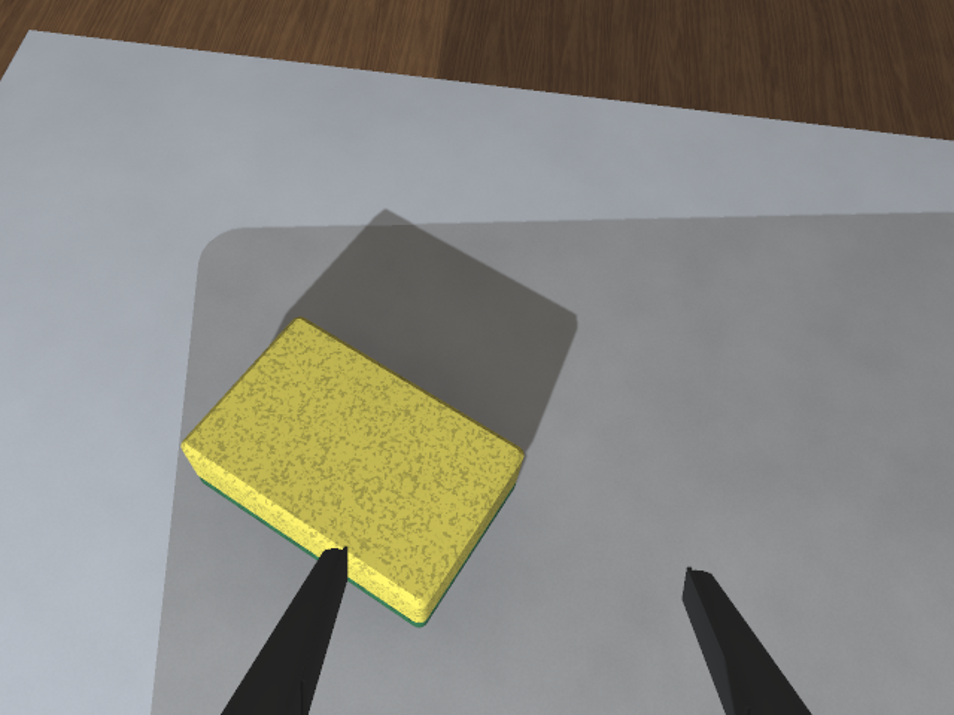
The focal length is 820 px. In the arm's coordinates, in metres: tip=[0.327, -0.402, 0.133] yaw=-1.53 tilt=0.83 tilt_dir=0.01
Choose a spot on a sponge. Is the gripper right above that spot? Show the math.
Sponge: pixel (357, 466)
Spot straight below the gripper: (475, 674)
Gap right in the picture ≈ -0.041 m
Gap up in the picture ≈ 0.052 m
Picture right, in the arm's axes = (cos(yaw), sin(yaw)) = (cos(-1.53), sin(-1.53)) = (0.041, -0.999)
Picture up, in the arm's axes = (-sin(yaw), cos(yaw)) = (0.999, 0.041)
Move = gap right × picture right + gap up × picture up = -0.041 × (0.041, -0.999) + 0.052 × (0.999, 0.041) = (0.050, 0.043) m
New position = tip + move = (0.327, -0.402) + (0.050, 0.043) = (0.377, -0.359) m
Distance to move = √(0.050² + 0.043²) = 0.066 m
Lined up (within 0.02 m)? 0.066 ≥ 0.02, so no
